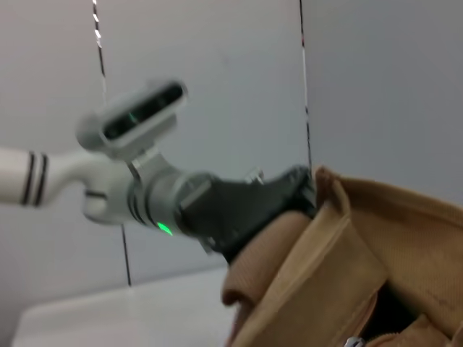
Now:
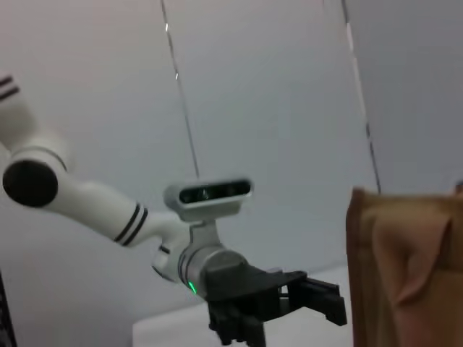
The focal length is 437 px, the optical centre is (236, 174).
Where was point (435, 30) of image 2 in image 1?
[388, 13]
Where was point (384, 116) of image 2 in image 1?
[326, 100]
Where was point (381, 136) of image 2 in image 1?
[320, 122]
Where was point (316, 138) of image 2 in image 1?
[252, 116]
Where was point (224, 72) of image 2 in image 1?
[153, 30]
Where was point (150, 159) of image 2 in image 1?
[57, 123]
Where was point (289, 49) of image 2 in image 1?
[231, 11]
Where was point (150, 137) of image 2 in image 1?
[58, 98]
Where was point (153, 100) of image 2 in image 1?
[64, 54]
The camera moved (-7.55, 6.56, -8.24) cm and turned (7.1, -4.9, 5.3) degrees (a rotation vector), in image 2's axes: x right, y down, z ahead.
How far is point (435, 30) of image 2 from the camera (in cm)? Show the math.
Match in image 1: (388, 13)
Lens distortion: small
Without the rotation = (388, 13) rotated by (-7.1, 4.9, -5.3) degrees = (411, 53)
Parallax in x = 411 - 435 = -24 px
Pixels from centre = 411 - 236 = 175 px
Depth = (focal length * move right - pixels from centre * move ahead) / parallax = (437 * (-7.55) - 175 * (-8.24)) / (-24) = (-3299.35 - (-1442)) / (-24) = -1857.35 / (-24) = 77.4 cm
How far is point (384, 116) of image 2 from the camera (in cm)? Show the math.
Match in image 1: (326, 100)
Lens distortion: small
Without the rotation = (326, 100) rotated by (-7.1, 4.9, -5.3) degrees = (359, 144)
Parallax in y = 144 - 116 = 28 px
Pixels from centre = 144 - 174 = -30 px
Depth = (focal length * move down - pixels from centre * move ahead) / parallax = (437 * 6.56 - (-30) * (-8.24)) / 28 = (2866.72 - 247.2) / 28 = 2619.52 / 28 = 93.6 cm
